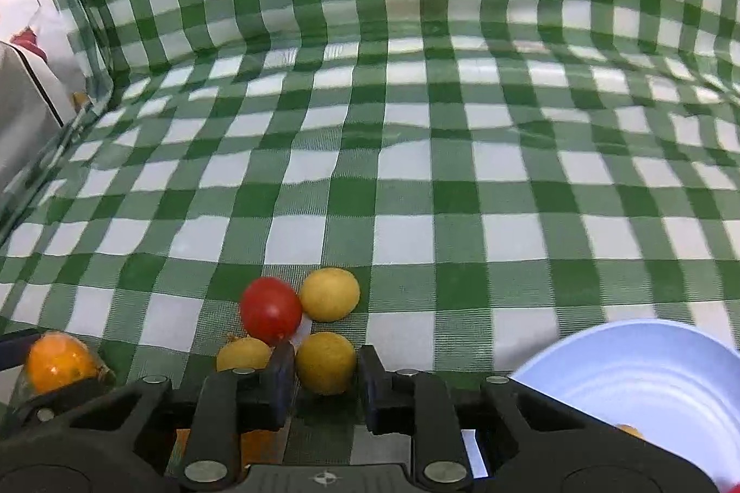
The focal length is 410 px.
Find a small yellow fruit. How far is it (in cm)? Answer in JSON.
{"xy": [326, 362], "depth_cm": 14.0}
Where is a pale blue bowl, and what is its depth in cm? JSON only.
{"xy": [657, 373], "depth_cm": 13.7}
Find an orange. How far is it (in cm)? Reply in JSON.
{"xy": [56, 364], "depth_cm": 16.3}
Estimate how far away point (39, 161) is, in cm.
32.9
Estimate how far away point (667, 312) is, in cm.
16.0
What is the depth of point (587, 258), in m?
0.19
